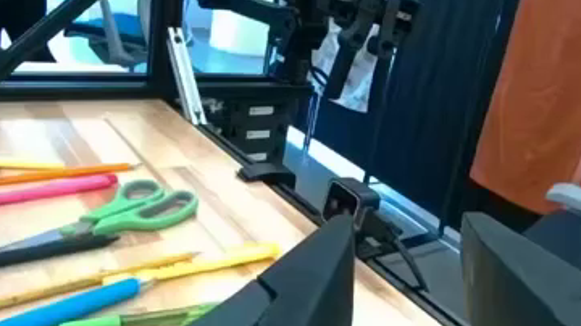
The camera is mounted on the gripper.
> Estimate the distance between the camera and the spot at pixel (515,280). (Unit: millimeters) Roughly is fine. Tell me briefly.
Roughly 72 mm.
> Say how far the spot at pixel (244,120) is from the spot at pixel (497,199). (Unit: millimeters) Roughly is fine. Answer in a sentence.
I'd say 1647 mm.
> How far does the spot at pixel (515,280) sit from the spot at pixel (158,170) (millimeters)? Roughly is fine. Tell me briefly.
Around 525 mm, point to point.
